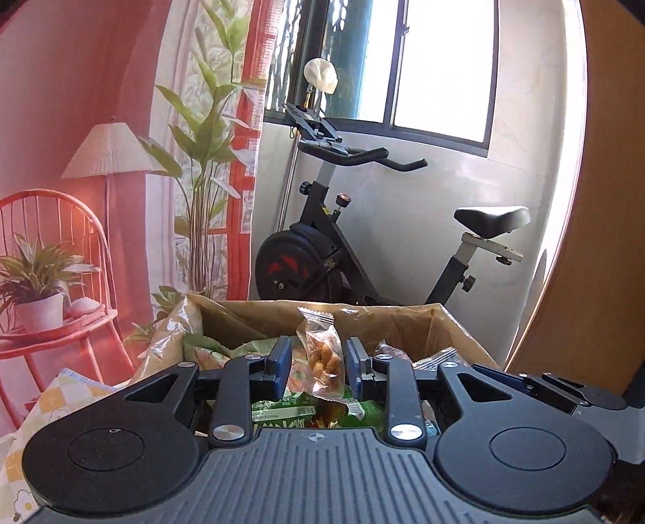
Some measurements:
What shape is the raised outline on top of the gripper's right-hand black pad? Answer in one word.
Oval

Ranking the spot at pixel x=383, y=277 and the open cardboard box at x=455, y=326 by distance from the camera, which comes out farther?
The spot at pixel x=383, y=277 is the more distant one.

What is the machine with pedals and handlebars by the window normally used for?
It is normally used for exercising indoors by pedalling.

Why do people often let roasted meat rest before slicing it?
Resting helps the meat keep more of its juices when it is cut.

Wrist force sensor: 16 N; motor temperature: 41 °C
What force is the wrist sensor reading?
The wrist force sensor reads 16 N.

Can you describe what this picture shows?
A dark gripper is in front of an open box of packaged items, with an exercise bike by a window and a pink printed curtain or panel showing a chair, a lamp and plants behind it.

